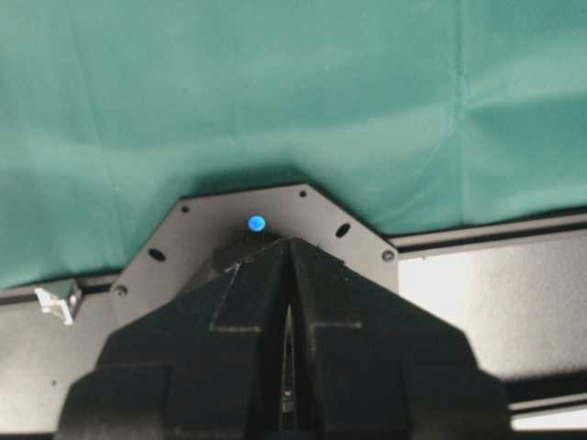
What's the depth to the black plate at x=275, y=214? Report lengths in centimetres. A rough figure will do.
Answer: 26 centimetres
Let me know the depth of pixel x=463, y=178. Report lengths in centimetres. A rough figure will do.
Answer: 27 centimetres
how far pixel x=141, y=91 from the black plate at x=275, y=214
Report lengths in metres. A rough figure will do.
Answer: 0.08 metres
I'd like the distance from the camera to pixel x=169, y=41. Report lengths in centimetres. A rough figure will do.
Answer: 23 centimetres
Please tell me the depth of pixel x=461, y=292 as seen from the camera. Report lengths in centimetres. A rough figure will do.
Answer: 31 centimetres
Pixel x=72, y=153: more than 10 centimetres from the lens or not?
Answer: Yes
